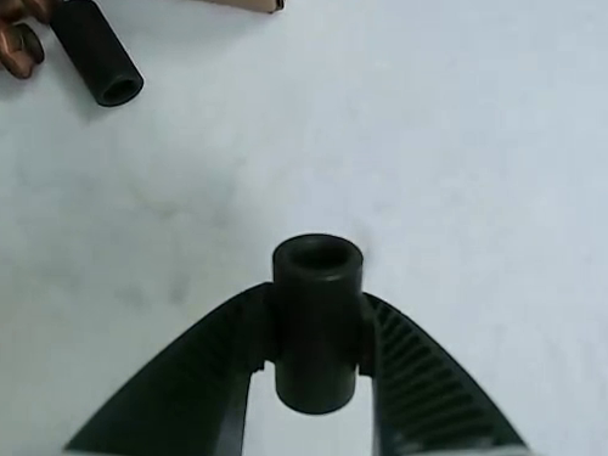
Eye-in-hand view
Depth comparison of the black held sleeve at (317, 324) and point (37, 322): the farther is point (37, 322).
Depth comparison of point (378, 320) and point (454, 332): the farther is point (454, 332).
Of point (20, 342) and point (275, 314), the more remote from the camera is point (20, 342).
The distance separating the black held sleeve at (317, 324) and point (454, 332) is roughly 83 millimetres.
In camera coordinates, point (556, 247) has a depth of 191 millimetres.
